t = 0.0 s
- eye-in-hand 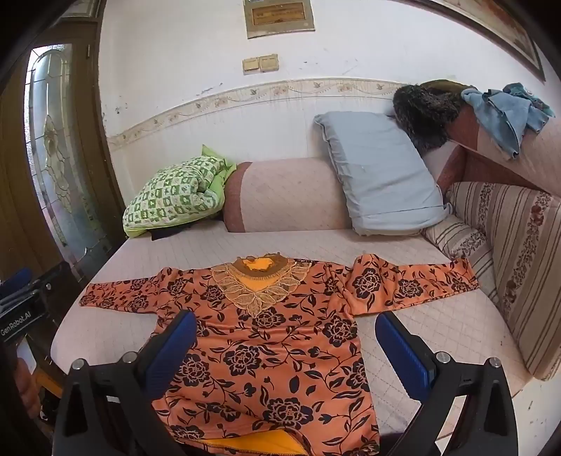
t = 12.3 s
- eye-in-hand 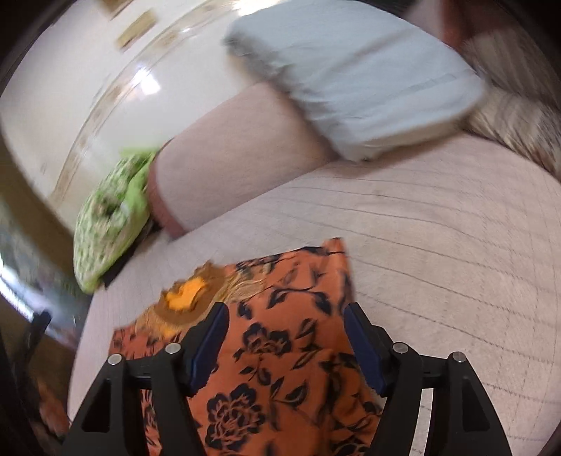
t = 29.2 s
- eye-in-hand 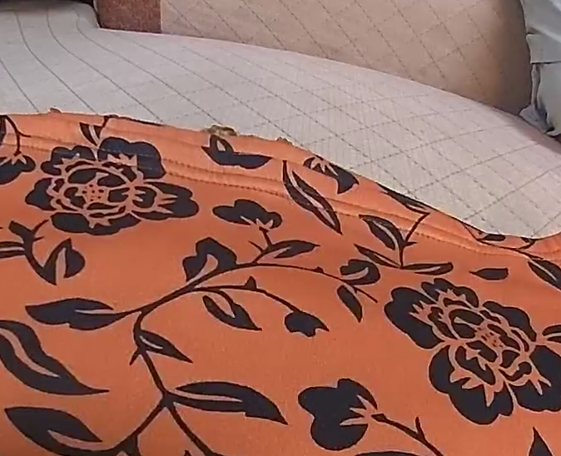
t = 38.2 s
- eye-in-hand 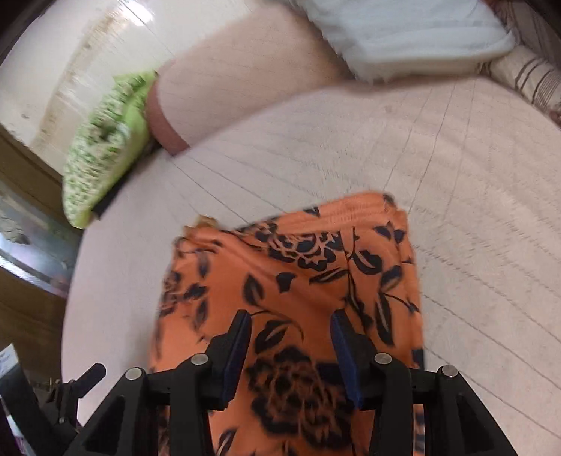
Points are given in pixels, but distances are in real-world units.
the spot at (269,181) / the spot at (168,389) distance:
0.27 metres
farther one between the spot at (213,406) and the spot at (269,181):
The spot at (269,181)
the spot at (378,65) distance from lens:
0.25 metres
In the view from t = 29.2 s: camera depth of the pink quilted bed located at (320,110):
0.42 metres
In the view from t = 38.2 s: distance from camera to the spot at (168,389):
0.06 metres
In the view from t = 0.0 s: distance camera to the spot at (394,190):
0.64 metres
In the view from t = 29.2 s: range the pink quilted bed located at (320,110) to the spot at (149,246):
0.26 metres
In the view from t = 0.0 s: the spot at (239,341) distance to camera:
0.41 metres
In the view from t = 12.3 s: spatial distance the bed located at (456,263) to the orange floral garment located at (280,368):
0.19 metres
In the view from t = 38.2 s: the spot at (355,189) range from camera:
0.23 metres
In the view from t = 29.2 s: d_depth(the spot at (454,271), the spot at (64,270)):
0.06 metres
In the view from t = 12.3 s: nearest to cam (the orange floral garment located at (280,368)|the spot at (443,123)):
The orange floral garment located at (280,368)
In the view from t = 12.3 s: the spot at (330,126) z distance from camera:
0.25 metres
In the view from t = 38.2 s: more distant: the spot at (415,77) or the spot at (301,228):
The spot at (415,77)
